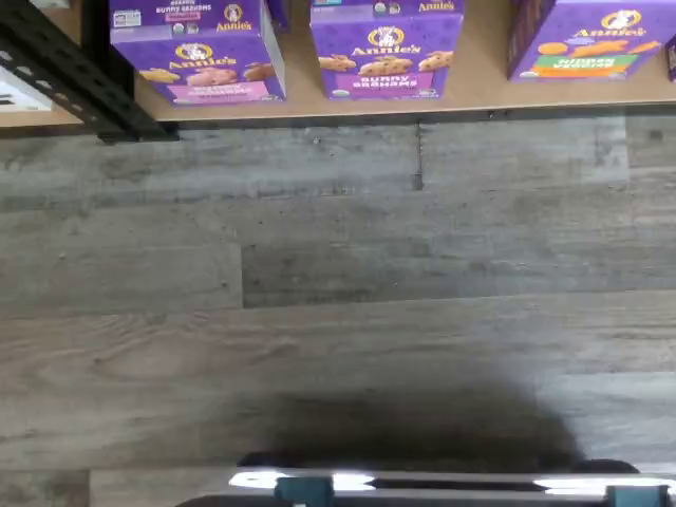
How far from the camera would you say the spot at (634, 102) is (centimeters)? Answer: roughly 77 centimeters
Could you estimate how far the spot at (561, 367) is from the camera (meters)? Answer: roughly 0.79 meters
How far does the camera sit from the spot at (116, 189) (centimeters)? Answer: roughly 85 centimeters
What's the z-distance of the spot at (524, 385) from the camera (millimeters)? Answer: roughly 794 millimeters
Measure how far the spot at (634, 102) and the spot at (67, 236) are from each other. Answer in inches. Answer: roughly 29 inches
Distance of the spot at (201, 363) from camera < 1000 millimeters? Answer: yes
